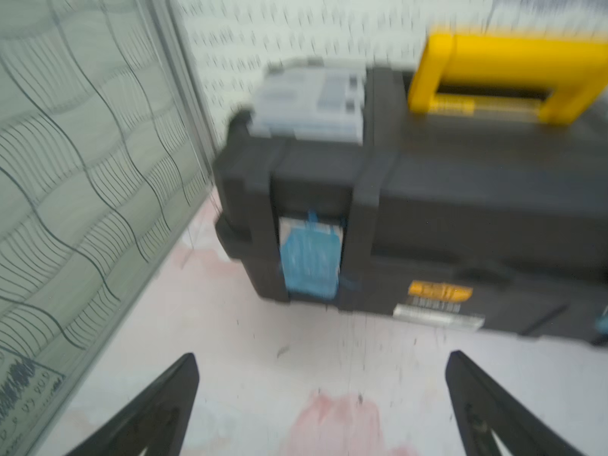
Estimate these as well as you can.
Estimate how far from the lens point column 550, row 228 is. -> 14.9cm
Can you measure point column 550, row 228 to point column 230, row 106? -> 44.3cm
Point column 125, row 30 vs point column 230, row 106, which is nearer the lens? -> Point column 125, row 30
